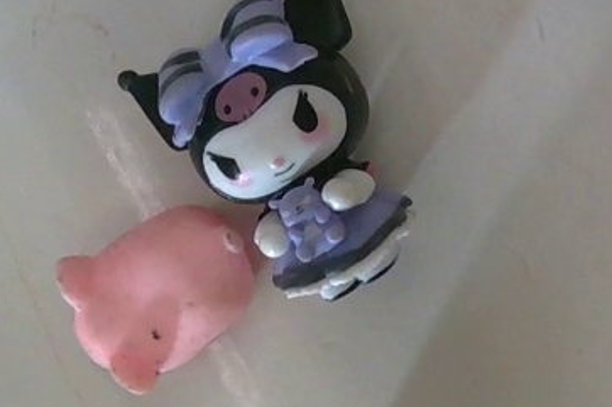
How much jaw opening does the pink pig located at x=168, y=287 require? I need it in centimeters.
4.0 centimeters
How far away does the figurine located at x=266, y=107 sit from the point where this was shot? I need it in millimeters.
123 millimeters
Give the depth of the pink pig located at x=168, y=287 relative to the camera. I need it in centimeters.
13.6 centimeters
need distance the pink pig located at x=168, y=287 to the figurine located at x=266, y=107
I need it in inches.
1.7 inches
